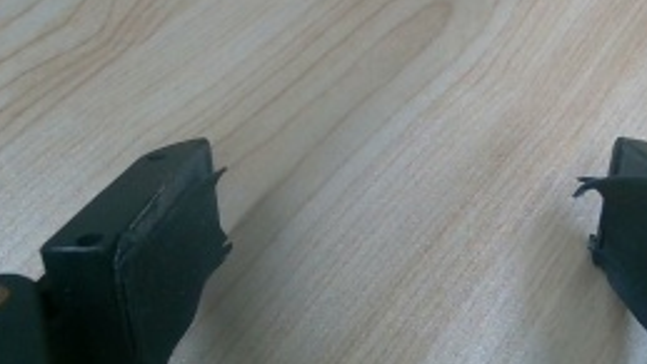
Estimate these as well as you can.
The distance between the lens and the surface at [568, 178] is 10.9 cm.
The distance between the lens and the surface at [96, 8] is 13.6 cm.
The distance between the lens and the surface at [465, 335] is 9.7 cm.
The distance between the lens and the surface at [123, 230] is 6.9 cm.
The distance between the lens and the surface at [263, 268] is 10.6 cm.
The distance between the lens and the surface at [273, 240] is 10.8 cm.
